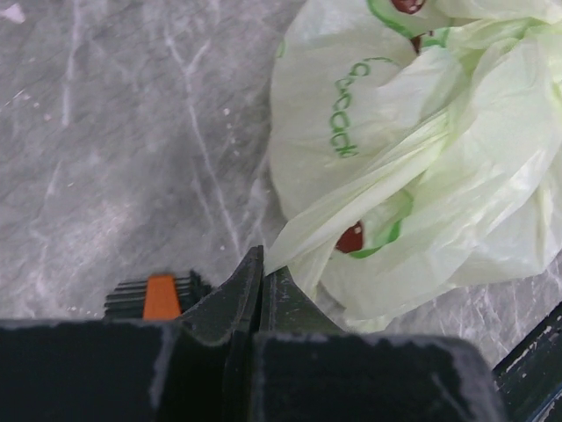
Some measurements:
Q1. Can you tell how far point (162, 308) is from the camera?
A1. 248 millimetres.

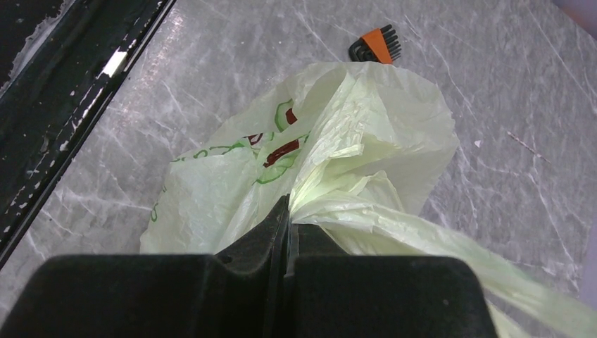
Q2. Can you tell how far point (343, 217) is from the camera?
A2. 123 millimetres.

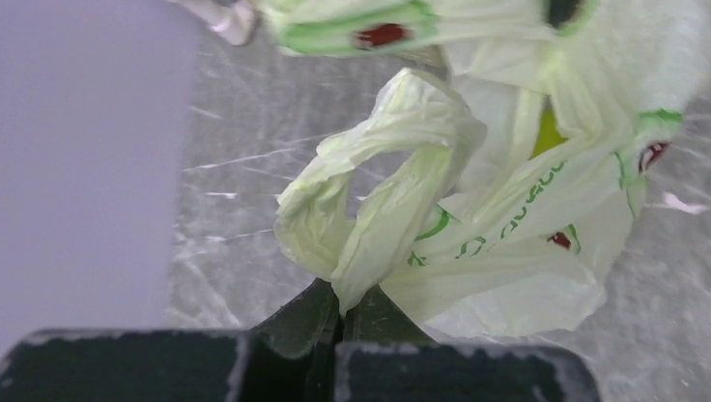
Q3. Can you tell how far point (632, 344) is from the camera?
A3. 351 millimetres.

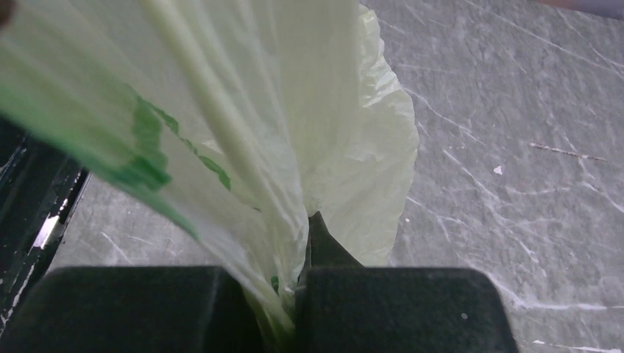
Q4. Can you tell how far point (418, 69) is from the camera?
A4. 422 millimetres.

